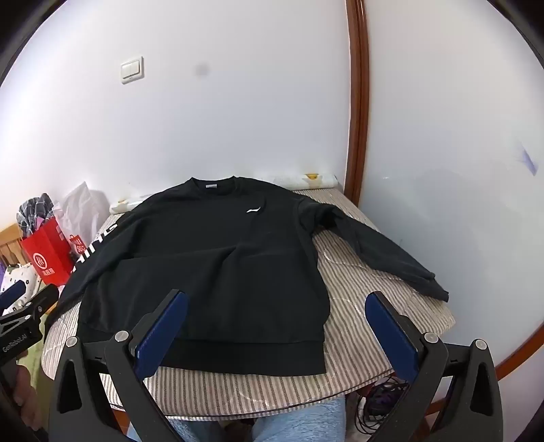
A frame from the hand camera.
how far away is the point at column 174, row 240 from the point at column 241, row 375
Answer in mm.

Roughly 380 mm

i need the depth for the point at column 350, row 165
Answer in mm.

Roughly 821 mm

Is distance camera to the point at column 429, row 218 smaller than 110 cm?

Yes

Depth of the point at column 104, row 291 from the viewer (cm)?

Roughly 34 cm

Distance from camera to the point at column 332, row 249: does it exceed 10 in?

Yes

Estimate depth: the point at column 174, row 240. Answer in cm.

Roughly 50 cm

